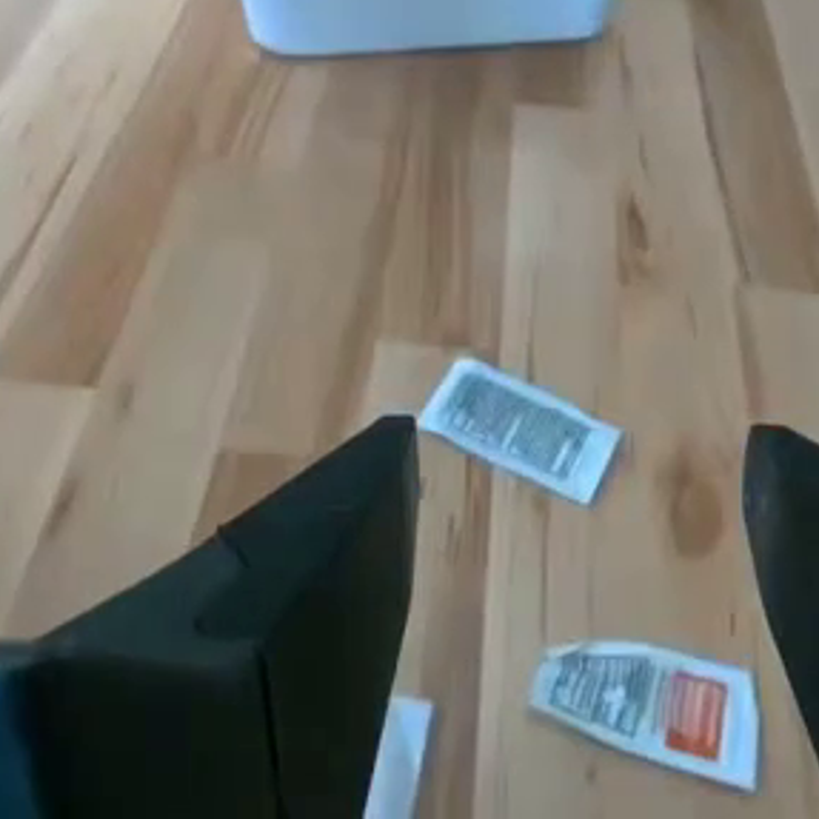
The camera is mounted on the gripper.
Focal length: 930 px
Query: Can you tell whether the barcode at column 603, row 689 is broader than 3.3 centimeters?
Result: no
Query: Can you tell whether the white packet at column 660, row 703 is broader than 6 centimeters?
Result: no
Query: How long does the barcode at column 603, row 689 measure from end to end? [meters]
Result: Measured along its longest side, the barcode at column 603, row 689 is about 0.03 meters.
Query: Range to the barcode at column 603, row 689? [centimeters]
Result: The camera is separated from the barcode at column 603, row 689 by 26 centimeters.
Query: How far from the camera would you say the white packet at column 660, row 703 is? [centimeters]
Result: Measured from the camera, the white packet at column 660, row 703 is 26 centimeters away.
